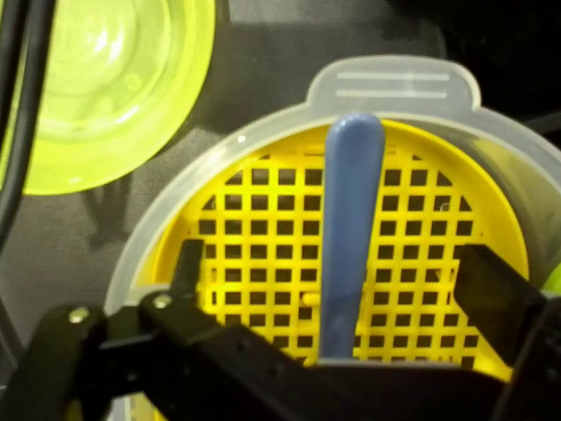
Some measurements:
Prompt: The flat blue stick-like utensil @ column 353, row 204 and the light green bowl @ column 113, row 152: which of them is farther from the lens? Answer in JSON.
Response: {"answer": "light green bowl"}

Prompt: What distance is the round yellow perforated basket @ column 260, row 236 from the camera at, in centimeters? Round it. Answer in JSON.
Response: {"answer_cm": 20}

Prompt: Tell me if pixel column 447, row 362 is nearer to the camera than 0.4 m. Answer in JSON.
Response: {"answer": true}

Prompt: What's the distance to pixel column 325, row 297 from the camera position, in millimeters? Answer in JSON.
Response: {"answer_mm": 176}

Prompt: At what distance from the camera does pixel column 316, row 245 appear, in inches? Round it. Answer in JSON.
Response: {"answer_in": 8}

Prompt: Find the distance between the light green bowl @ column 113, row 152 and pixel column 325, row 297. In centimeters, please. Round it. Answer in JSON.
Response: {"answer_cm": 10}

